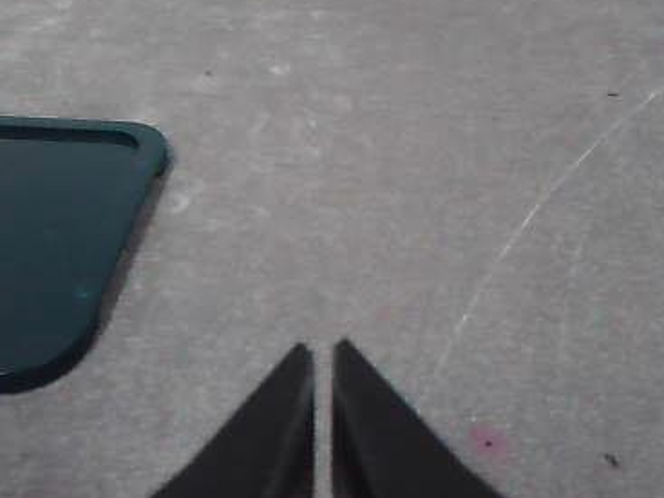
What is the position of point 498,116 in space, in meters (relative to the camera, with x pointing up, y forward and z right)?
(0.070, 0.428, 0.088)

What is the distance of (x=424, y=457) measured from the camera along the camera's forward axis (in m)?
0.089

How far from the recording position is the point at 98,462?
9.86 inches

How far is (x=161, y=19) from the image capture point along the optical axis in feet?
1.688

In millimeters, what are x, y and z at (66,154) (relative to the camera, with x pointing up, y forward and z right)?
(44, 377, -124)

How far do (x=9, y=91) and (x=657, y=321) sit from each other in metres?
0.335

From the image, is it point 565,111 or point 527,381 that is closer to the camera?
point 527,381

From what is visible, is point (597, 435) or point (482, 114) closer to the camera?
point (597, 435)

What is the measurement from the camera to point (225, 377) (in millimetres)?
279

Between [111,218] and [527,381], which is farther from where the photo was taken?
[111,218]

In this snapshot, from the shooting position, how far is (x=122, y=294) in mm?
308

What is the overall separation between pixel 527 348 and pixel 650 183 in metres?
0.135

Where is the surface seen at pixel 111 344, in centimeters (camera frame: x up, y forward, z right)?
(-3.3, 28.8, -7.7)

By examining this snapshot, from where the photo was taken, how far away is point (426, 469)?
3.40 inches

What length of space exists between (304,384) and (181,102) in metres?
0.342

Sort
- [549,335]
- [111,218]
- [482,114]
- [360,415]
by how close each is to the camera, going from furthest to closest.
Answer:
1. [482,114]
2. [111,218]
3. [549,335]
4. [360,415]

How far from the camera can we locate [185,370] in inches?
11.03

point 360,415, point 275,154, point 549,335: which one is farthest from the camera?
point 275,154

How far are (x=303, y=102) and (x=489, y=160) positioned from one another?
0.106 metres

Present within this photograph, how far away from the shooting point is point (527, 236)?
0.348 meters

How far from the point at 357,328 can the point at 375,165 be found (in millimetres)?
111

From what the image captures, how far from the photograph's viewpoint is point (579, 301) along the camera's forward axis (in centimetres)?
31.6

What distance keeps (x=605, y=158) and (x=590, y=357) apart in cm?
14.0
